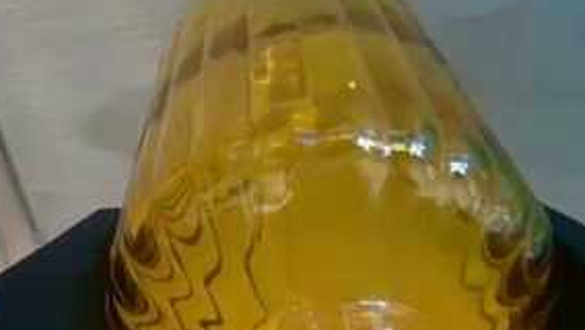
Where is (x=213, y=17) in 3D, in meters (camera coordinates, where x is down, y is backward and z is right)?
(-0.026, -0.114, -0.014)

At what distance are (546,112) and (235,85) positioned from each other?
0.380 ft

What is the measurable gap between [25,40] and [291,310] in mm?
134

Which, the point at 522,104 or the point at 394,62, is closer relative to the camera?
the point at 394,62

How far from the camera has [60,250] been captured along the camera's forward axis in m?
0.086

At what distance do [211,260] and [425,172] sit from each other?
2.6 centimetres

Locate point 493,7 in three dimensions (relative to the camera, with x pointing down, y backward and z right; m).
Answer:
(-0.039, -0.167, 0.050)

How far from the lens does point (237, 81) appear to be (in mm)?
88

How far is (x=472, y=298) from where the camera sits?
0.261ft

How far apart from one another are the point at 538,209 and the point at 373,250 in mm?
25

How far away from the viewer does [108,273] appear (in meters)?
0.087

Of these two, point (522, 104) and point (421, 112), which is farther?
point (522, 104)

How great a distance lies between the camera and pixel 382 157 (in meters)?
0.074

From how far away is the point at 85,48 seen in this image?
0.177 meters

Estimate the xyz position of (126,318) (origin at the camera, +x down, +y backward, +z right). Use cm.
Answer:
(1.9, -8.3, -2.1)

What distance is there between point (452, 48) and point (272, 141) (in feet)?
0.358

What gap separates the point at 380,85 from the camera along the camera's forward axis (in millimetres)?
84

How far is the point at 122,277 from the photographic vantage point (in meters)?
0.083

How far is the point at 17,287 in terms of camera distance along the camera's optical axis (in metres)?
0.075

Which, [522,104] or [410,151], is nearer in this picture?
[410,151]

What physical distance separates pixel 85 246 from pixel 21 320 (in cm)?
2.0
